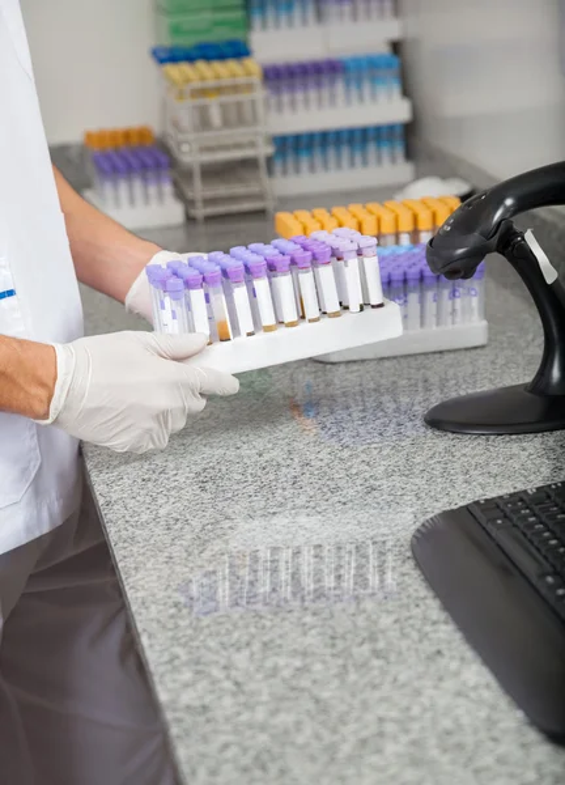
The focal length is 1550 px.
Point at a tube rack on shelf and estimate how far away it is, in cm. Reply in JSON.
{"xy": [215, 126], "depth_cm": 205.3}
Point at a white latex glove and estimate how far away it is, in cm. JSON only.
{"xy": [131, 387], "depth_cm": 125.3}
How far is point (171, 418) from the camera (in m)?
1.272
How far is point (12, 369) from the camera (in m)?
1.226
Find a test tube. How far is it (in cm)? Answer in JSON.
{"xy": [239, 298], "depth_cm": 129.5}
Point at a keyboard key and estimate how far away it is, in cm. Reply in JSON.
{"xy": [522, 552], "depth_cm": 106.4}
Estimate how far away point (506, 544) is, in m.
1.078
